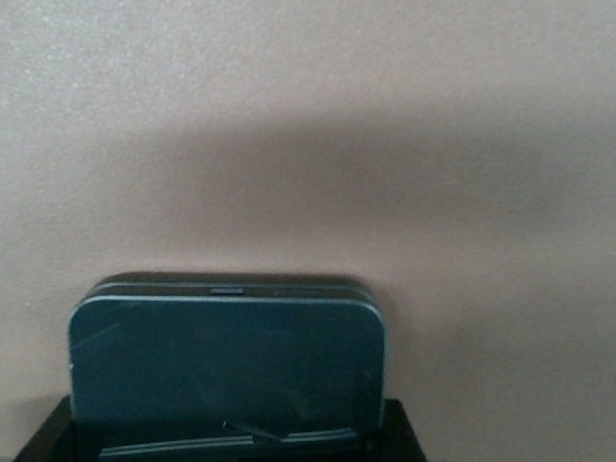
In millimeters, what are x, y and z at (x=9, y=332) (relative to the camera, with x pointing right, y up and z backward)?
(-76, -26, -143)

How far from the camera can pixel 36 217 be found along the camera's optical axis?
137 mm

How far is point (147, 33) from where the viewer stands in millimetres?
130

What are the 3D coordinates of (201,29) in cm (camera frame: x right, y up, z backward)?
(-2.5, 4.6, -13.0)

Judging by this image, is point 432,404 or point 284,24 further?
point 432,404

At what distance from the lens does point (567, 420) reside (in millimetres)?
155

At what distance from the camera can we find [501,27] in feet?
0.438

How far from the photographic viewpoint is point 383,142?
0.138m

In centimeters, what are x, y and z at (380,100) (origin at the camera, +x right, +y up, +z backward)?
(1.7, 3.1, -13.6)

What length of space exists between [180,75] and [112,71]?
16mm

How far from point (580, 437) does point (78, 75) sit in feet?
0.512

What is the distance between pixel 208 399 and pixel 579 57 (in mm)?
116

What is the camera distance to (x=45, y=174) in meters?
0.135

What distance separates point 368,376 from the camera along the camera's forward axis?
132 millimetres

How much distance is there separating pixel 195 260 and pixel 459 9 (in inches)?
3.37

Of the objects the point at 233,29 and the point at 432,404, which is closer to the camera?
the point at 233,29

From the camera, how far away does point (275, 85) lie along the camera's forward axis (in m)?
0.134

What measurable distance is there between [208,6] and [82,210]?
0.057 metres

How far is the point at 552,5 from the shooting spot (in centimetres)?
13.3

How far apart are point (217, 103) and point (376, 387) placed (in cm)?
7.5
